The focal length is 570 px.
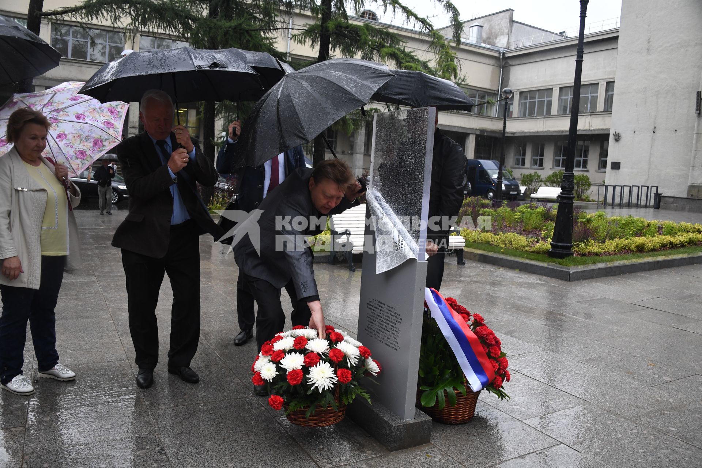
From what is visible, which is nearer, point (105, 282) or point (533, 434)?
point (533, 434)

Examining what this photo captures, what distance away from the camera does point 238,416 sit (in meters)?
3.63

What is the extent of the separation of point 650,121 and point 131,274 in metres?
28.3

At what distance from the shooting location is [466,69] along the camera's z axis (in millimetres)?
43406

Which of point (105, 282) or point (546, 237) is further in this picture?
point (546, 237)

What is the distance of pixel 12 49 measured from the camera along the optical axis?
3.66 metres

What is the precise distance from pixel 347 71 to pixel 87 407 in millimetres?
2710

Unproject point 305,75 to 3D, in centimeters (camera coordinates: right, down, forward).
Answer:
(-28, -98, 351)

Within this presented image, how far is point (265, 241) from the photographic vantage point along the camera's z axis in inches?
143

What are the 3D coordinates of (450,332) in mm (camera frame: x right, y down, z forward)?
(628, 619, 3570)

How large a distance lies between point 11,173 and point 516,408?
3.68 meters

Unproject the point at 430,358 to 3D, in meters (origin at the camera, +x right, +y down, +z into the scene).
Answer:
(0.51, 0.79, 3.61)

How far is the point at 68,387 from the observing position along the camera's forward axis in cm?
396

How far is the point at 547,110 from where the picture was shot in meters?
42.3

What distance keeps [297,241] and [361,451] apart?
1288 mm

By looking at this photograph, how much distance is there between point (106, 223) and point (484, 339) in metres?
12.8

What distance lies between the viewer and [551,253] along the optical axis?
9.73 metres

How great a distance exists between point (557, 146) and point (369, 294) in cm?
4231

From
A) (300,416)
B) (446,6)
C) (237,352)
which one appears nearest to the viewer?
(300,416)

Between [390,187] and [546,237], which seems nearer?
[390,187]

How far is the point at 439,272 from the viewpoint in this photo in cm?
493

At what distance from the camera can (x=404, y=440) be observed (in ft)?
10.8

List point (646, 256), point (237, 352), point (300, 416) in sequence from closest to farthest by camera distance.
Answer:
1. point (300, 416)
2. point (237, 352)
3. point (646, 256)
